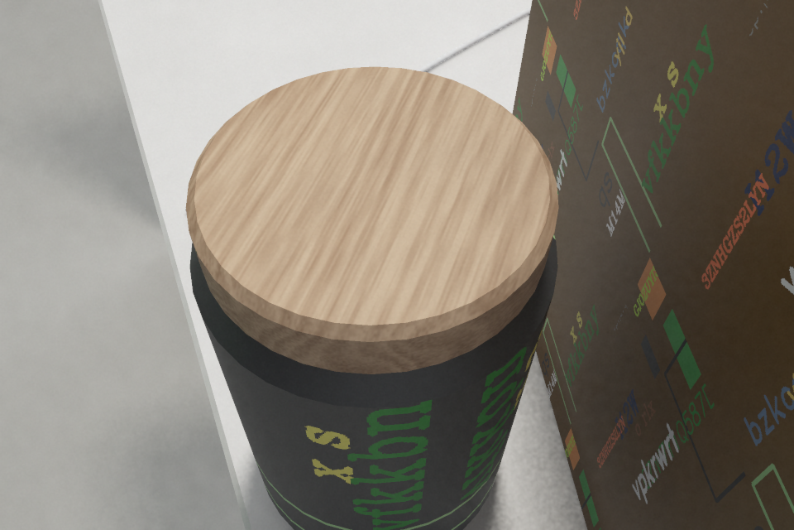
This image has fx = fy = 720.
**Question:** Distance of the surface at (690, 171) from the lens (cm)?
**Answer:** 13.8 centimetres

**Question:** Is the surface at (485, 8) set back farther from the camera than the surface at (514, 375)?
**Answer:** Yes

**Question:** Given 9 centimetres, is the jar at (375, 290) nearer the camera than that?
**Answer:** No

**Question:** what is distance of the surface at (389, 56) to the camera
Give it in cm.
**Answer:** 36.8 centimetres

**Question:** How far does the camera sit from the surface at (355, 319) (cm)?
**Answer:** 12.0 centimetres

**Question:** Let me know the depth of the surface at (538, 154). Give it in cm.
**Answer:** 14.5 centimetres

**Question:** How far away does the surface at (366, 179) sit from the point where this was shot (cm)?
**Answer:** 14.0 centimetres

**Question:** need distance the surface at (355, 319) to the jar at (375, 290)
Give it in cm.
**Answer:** 0.7 centimetres

